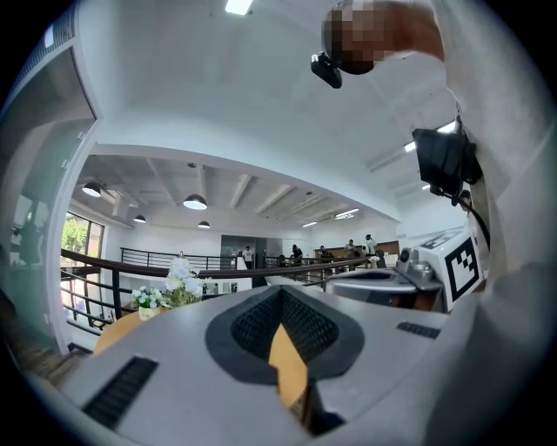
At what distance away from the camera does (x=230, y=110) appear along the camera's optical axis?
1.447 meters

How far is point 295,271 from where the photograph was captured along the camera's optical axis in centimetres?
135.1

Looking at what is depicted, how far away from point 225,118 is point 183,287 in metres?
1.897

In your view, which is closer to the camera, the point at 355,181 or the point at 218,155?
the point at 218,155

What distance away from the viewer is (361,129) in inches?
82.06

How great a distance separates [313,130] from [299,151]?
3.108 ft

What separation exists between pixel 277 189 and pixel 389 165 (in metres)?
3.583

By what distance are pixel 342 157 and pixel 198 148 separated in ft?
8.685

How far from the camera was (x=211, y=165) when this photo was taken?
130.6cm

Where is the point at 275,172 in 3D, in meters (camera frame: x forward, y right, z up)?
(1.482, -0.035, 0.584)

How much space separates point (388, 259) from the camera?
7.561ft

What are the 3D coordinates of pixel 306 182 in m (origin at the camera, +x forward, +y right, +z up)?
(1.688, 0.378, 0.525)

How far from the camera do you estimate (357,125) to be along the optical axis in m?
2.014

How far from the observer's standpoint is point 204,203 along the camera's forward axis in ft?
8.125

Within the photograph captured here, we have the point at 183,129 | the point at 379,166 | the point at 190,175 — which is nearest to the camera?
the point at 183,129

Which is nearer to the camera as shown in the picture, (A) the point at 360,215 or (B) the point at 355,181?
(B) the point at 355,181

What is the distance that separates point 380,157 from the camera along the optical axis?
2688mm
